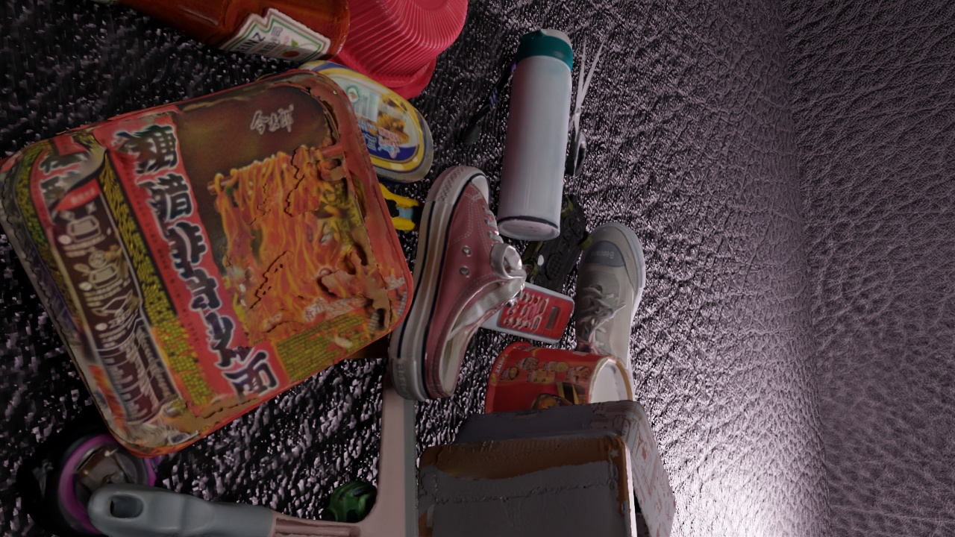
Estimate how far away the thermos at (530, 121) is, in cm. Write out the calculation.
Edges: (546, 29), (527, 240)
Actual size across the line of sight ≈ 22.4 cm
Size in pixels = √((546 - 527)² + (240 - 29)²) = 212 px
Focal length ≈ 680 px
Distance from the camera = focal length · actual size / size in pixels = 680 · 22.4 / 212 = 71.8 cm
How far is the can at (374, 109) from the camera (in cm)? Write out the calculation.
Edges: (324, 60), (413, 183)
Actual size across the line of sight ≈ 11.2 cm
Size in pixels = √((413 - 324)² + (183 - 60)²) = 152 px
Distance from the camera = focal length · actual size / size in pixels = 680 · 11.2 / 152 = 50.1 cm
